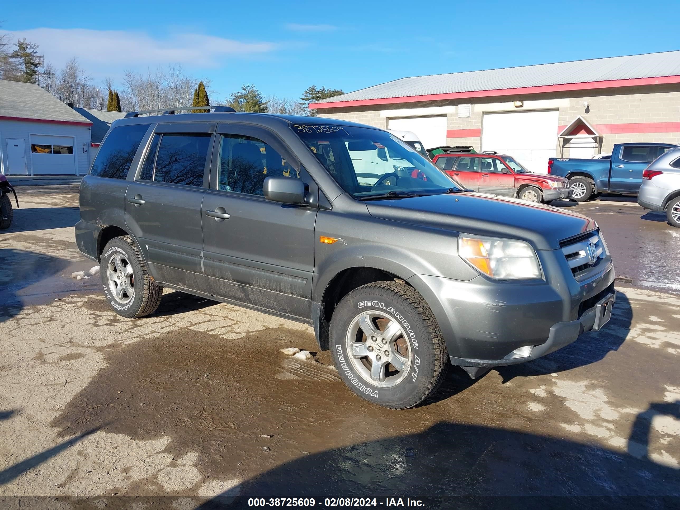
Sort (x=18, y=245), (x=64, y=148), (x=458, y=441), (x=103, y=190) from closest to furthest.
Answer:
(x=458, y=441)
(x=103, y=190)
(x=18, y=245)
(x=64, y=148)

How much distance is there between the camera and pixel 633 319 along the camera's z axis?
5.54 m

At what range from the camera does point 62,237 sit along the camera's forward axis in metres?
10.4

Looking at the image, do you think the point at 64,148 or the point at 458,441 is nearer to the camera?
the point at 458,441

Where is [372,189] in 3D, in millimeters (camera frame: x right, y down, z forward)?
(247, -492, 4035)

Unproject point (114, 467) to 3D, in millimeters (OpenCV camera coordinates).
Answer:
(-1213, 1141, 2893)

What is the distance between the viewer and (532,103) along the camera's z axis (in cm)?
2370

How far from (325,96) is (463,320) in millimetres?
52317

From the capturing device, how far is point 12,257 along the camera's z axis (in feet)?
27.5

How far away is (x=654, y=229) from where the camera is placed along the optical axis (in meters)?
12.3

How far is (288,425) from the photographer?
3365 mm

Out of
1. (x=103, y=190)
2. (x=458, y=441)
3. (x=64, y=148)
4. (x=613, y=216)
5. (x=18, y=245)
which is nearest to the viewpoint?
(x=458, y=441)

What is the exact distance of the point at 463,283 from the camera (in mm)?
3176

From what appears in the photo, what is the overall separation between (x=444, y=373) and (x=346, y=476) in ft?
3.11

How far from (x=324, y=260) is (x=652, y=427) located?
234 centimetres

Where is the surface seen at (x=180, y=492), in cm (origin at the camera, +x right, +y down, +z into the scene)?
(-80, 119, 269)

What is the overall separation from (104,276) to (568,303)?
14.6 feet

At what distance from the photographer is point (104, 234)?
18.4ft

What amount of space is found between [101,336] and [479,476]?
3.63m

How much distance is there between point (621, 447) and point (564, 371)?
115 cm

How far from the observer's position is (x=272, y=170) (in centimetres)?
418

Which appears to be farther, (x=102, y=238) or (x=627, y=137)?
(x=627, y=137)

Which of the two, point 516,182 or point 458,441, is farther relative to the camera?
point 516,182
